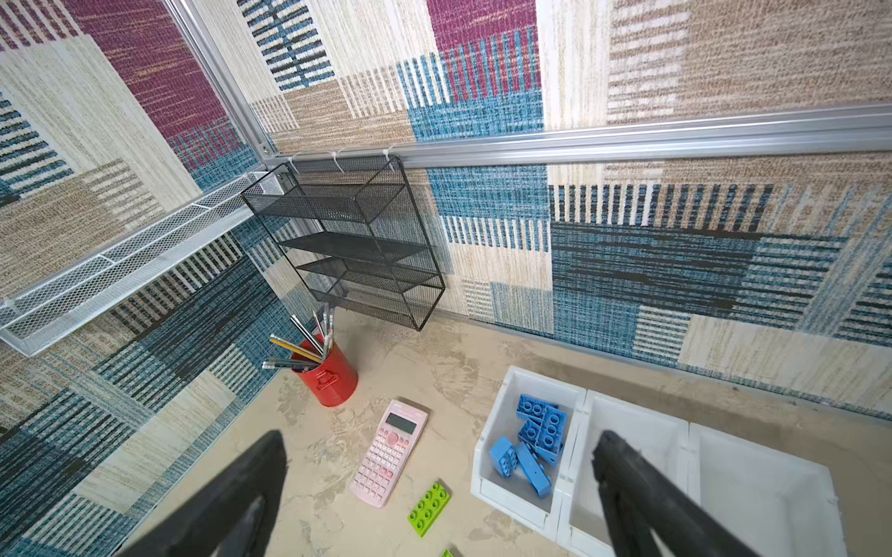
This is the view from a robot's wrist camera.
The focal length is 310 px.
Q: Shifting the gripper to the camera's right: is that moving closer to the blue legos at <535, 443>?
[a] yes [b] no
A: [a]
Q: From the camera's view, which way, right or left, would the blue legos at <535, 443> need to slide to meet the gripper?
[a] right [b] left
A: [b]
